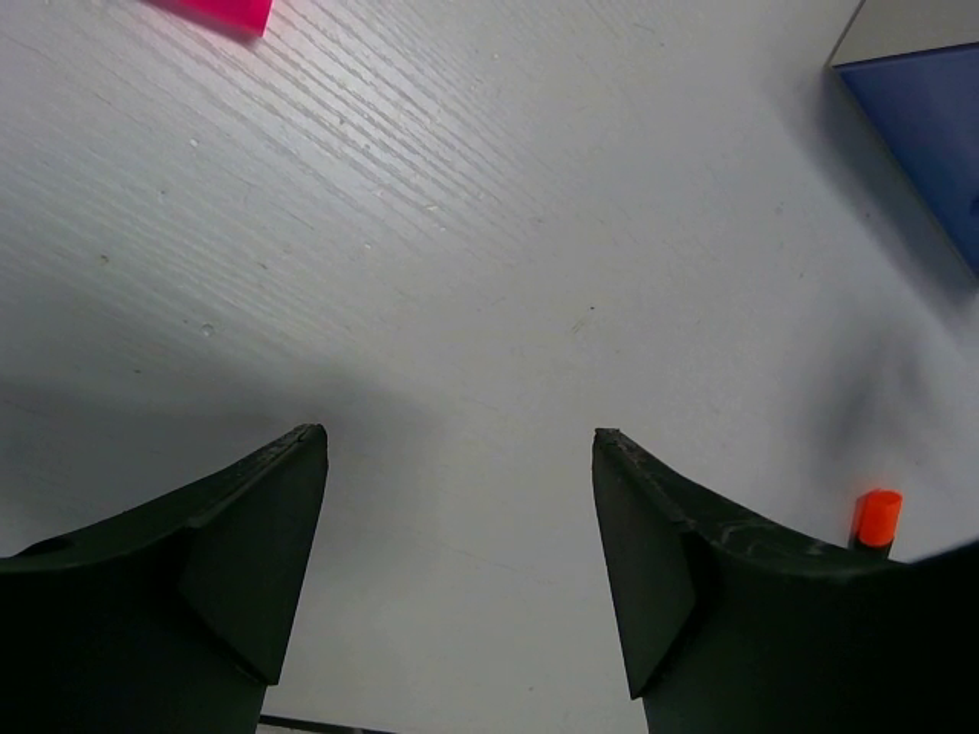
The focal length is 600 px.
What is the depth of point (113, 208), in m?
0.170
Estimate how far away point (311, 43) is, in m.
0.180
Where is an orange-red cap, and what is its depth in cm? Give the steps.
Position in the image: (878, 508)
Edge pixels: (859, 514), (896, 521)
Span in the image = √((896 − 859)² + (521 − 514)²) = 38 px
True span ≈ 2.4 cm
Distance = focal length × true span ÷ span in the image = 600 × 2.4 ÷ 38 = 37.9 cm
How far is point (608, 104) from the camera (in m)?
0.230
